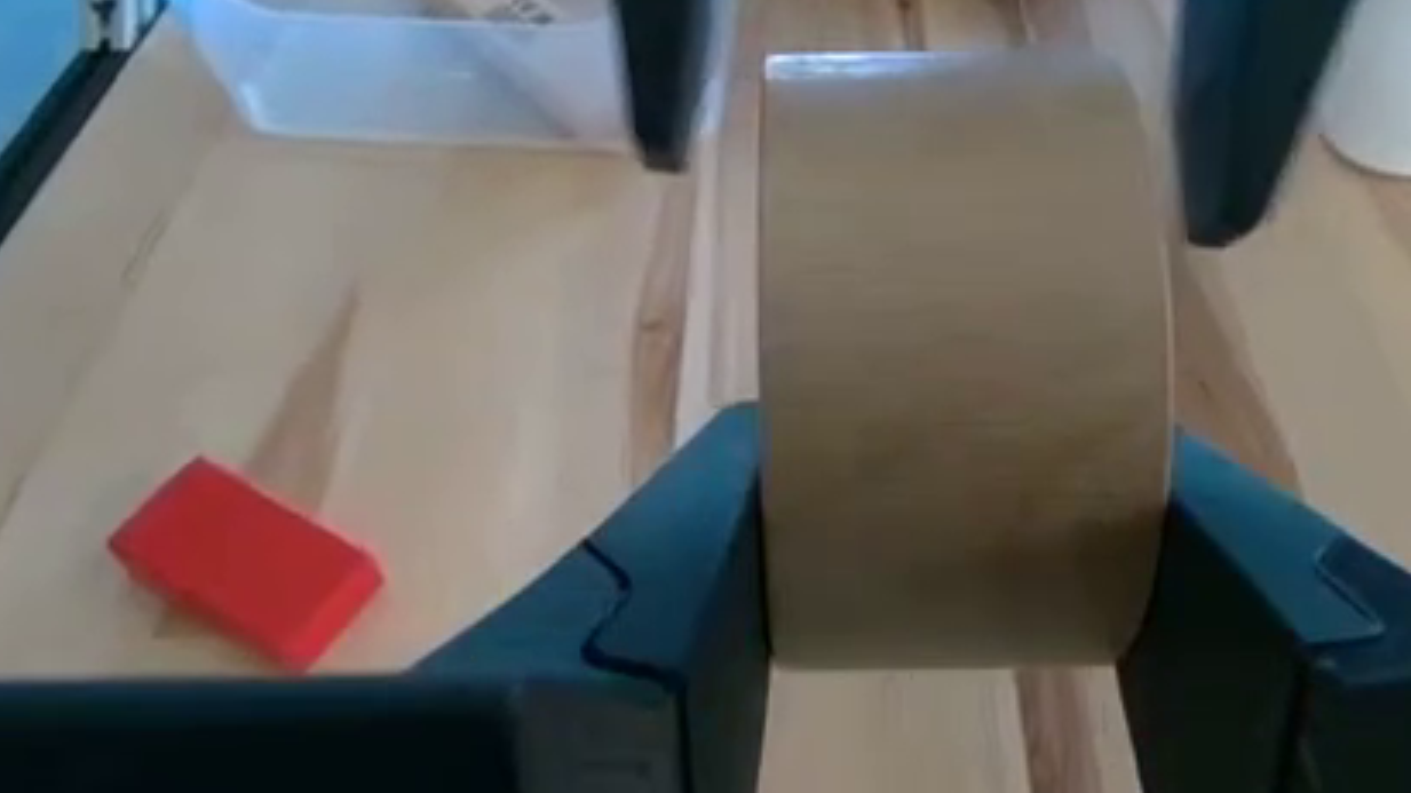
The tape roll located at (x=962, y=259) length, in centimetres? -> I'd put the tape roll located at (x=962, y=259) at 5.0 cm.
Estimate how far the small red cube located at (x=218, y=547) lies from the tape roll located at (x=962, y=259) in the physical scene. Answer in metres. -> About 0.258 m, straight-line.
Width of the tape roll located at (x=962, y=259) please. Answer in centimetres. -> Approximately 3.0 cm.
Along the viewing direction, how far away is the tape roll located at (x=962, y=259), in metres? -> 0.083 m from the camera.
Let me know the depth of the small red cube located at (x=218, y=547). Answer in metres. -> Around 0.273 m.
